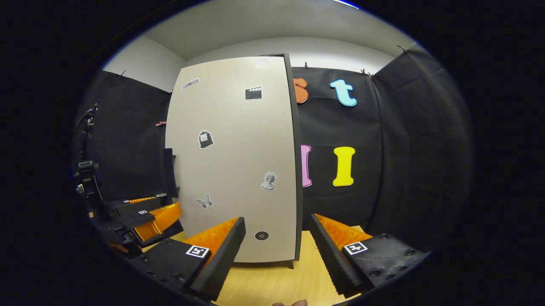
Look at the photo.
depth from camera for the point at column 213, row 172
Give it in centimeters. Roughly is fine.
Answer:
28 cm
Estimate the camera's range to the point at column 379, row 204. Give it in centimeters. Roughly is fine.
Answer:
51 cm
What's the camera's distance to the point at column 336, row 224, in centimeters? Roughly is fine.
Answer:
10 cm
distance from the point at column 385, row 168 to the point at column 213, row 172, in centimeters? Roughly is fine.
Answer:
72 cm
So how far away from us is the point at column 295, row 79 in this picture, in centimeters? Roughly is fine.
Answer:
61 cm
